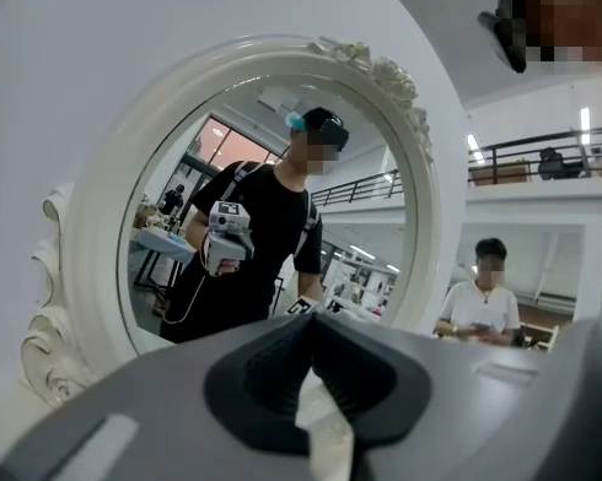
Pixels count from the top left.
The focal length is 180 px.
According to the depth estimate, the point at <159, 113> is 13.0 cm from the camera.
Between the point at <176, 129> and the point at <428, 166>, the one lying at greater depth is the point at <428, 166>.
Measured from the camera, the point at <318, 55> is 18.4 cm away.
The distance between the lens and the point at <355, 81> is 22.7 cm.
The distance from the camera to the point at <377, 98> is 25.1 cm.
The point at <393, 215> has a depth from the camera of 294.7 cm.
